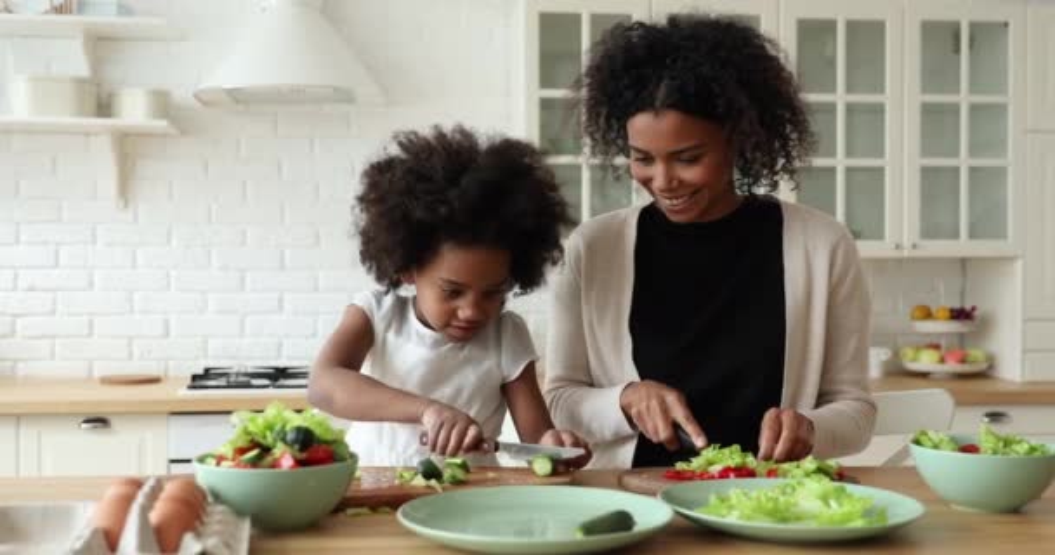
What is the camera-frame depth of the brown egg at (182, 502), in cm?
119.2
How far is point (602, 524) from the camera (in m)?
1.205
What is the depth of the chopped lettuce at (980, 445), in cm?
146.1
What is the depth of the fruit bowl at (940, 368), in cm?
397.3
